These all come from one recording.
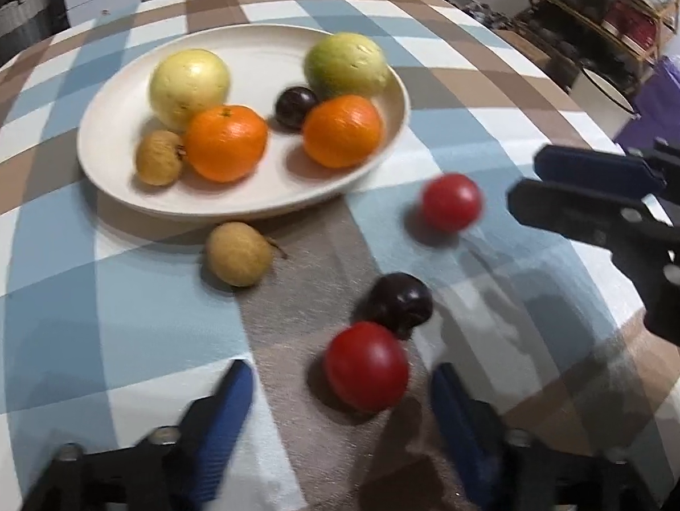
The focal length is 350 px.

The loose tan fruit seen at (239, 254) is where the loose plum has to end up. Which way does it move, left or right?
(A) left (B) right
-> A
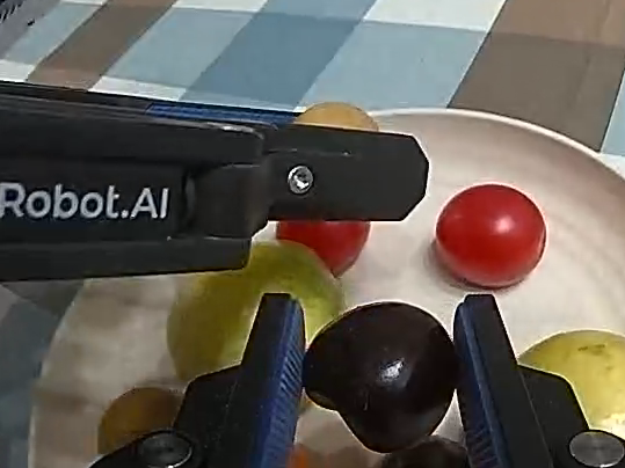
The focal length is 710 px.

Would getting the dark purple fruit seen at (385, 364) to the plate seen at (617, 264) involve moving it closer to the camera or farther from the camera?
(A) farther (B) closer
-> A
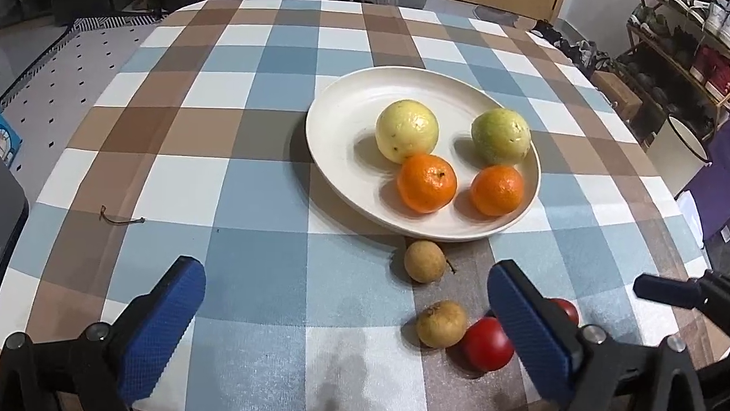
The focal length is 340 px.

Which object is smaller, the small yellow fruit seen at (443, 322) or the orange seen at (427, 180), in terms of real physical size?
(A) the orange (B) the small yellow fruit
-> B
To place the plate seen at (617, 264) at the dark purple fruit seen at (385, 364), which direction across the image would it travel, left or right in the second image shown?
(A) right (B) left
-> B
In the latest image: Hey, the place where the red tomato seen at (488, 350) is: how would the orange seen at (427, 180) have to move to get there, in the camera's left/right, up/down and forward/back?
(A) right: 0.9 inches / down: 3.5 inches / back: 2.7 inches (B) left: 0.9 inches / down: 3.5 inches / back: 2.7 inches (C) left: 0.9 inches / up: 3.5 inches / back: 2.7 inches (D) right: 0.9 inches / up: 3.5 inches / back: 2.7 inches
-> A
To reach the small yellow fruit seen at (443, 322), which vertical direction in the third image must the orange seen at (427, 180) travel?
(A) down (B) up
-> A
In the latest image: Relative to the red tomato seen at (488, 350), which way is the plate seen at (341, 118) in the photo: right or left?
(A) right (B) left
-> B
